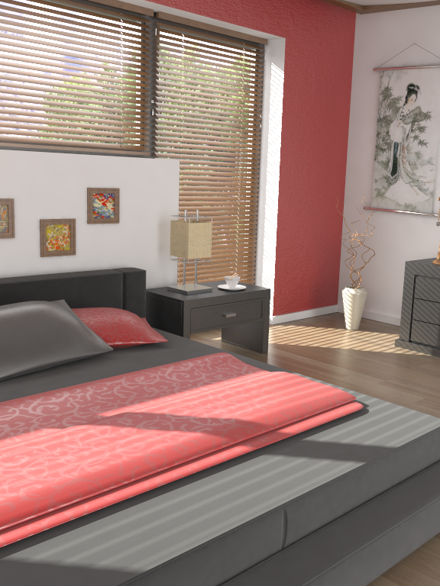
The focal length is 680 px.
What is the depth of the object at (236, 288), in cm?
427.2
